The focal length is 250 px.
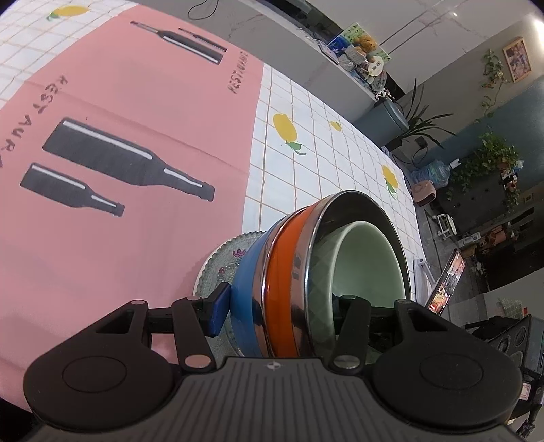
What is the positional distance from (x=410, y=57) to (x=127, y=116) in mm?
1988

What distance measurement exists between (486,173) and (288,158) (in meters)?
2.814

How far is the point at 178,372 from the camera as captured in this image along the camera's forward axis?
0.056 m

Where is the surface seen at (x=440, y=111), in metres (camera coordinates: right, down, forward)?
(1.477, -1.016, 1.698)

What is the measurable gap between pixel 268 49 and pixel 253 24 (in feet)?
0.612

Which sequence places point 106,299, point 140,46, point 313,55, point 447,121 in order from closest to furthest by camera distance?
point 106,299 < point 140,46 < point 313,55 < point 447,121

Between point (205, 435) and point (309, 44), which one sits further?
point (309, 44)

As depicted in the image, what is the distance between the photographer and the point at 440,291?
0.410 meters

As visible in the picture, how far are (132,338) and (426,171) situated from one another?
2762 millimetres

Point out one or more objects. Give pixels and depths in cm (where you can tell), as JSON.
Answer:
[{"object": "beaded glass plate", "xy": [218, 269]}, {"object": "pink mat", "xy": [119, 102], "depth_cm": 21.1}, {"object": "orange bowl", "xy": [286, 262], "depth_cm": 10.9}, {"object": "blue bowl", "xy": [245, 272]}, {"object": "green bowl", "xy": [360, 258], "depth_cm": 17.1}, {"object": "steel bowl", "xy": [374, 218]}]

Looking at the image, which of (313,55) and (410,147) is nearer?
(313,55)

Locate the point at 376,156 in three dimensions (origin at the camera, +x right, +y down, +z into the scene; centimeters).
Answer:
(27.0, -18.4, 60.5)

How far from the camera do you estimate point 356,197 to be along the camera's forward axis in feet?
0.502

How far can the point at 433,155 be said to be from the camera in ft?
7.213

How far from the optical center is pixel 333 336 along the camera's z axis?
9.6 cm

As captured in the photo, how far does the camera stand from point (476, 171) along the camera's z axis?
201.5 cm

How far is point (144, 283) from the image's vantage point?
172 mm

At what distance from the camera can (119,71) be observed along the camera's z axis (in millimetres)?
222
